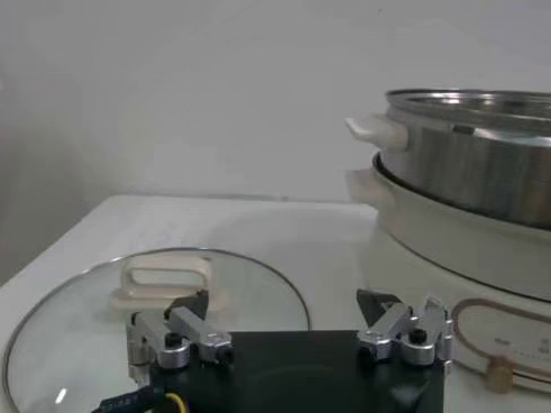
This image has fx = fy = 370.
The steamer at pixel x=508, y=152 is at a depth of 25.6 centimeters.
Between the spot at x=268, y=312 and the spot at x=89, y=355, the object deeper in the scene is the spot at x=268, y=312.
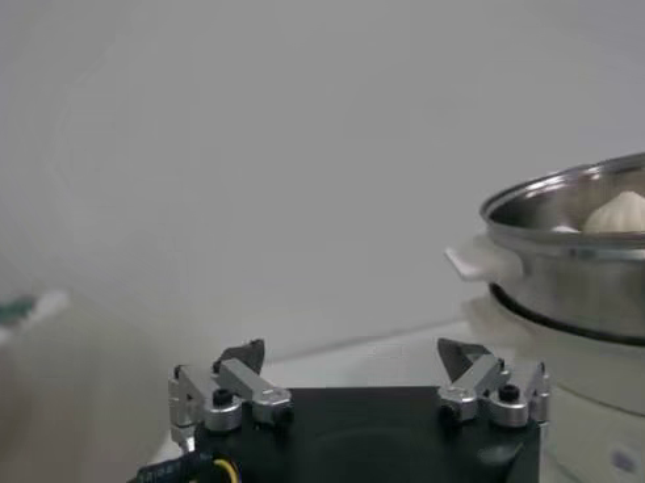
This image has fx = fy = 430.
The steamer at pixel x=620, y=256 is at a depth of 25.4 centimeters.
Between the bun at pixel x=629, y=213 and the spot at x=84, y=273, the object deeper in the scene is the spot at x=84, y=273.
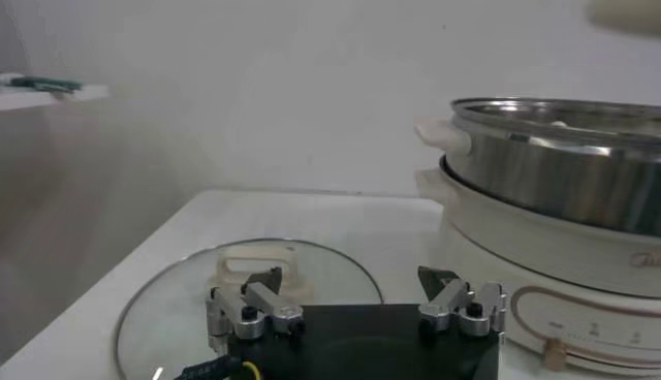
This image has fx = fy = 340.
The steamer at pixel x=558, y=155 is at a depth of 26.3 centimeters.
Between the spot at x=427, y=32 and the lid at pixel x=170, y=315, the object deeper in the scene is the spot at x=427, y=32.
